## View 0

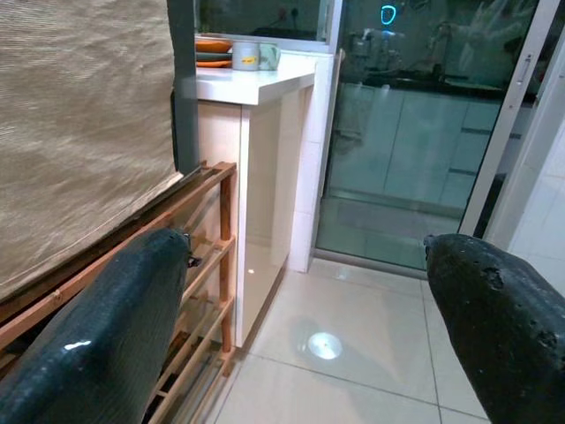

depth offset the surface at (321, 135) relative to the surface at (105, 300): 1090 millimeters
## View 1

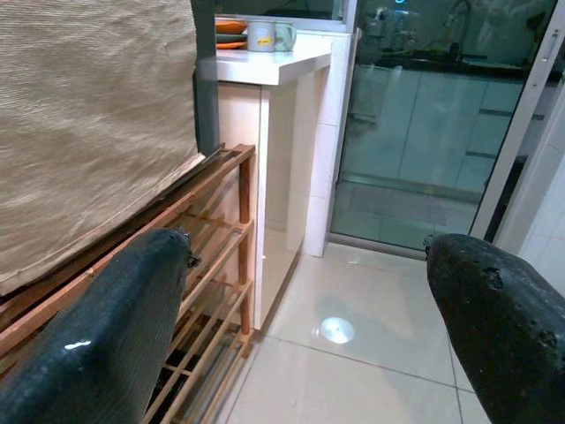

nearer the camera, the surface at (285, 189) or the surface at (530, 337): the surface at (530, 337)
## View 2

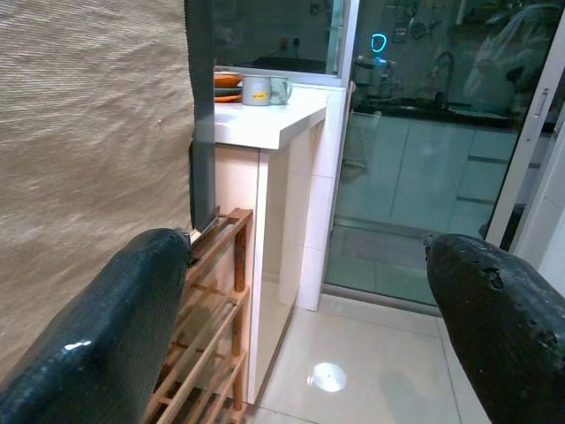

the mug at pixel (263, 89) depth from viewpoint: 933 millimeters
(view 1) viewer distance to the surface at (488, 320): 73 millimeters
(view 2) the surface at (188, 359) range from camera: 582 millimeters
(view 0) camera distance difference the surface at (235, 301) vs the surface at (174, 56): 412 millimeters
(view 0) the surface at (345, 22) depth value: 1090 millimeters
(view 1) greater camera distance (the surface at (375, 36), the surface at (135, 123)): the surface at (375, 36)
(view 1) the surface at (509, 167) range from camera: 1145 millimeters
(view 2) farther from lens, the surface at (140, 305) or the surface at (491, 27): the surface at (491, 27)
